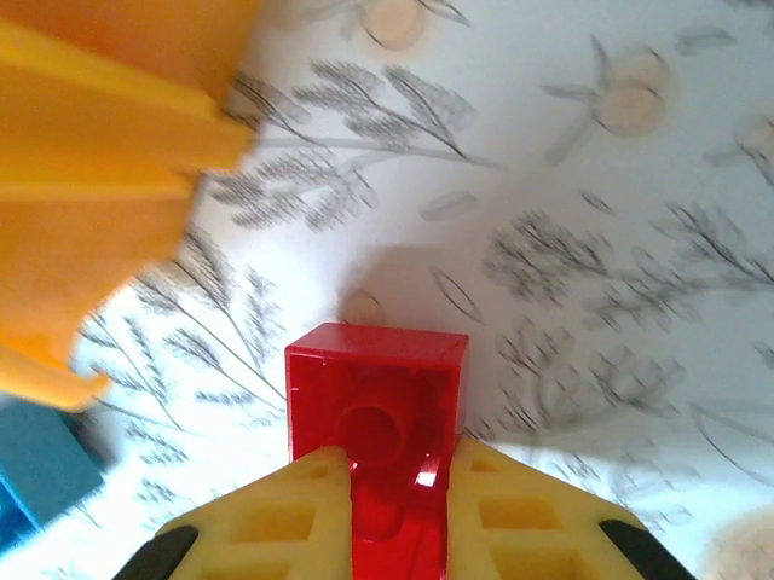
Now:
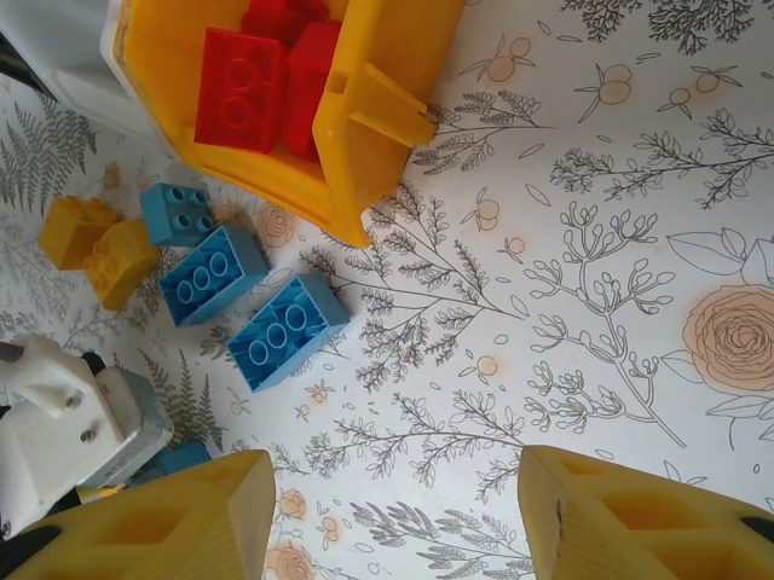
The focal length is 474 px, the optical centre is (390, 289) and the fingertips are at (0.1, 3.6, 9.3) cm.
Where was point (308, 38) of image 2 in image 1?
out of view
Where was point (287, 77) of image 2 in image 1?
out of view
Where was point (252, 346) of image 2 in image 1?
out of view
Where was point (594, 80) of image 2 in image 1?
[588, 73]
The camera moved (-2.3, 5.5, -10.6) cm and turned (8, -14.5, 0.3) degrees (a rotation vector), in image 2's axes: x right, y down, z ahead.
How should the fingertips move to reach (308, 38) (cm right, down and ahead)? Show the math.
In image 1: out of view, so can't triangulate
Estimated depth ≈ 18.2 cm
Right of the camera ≈ -3.2 cm
Down from the camera ≈ -9.8 cm
From the fingertips = (right, down, depth) - fingertips = (-3.2, -9.8, 18.2) - (0.1, 3.6, 9.3) = (-3.3, -13.4, 8.9) cm
Between the fingers? no
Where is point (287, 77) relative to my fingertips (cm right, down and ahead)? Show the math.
In image 1: out of view, so can't triangulate
Estimated depth ≈ 20.5 cm
Right of the camera = (x - centre x) × depth / focal length = (287 - 390) × 20.5 / 474 = -4.5 cm
Down from the camera = (y - centre y) × depth / focal length = (77 - 289) × 20.5 / 474 = -9.2 cm
From the fingertips = (right, down, depth) - fingertips = (-4.5, -9.2, 20.5) - (0.1, 3.6, 9.3) = (-4.6, -12.8, 11.2) cm
Between the fingers? no
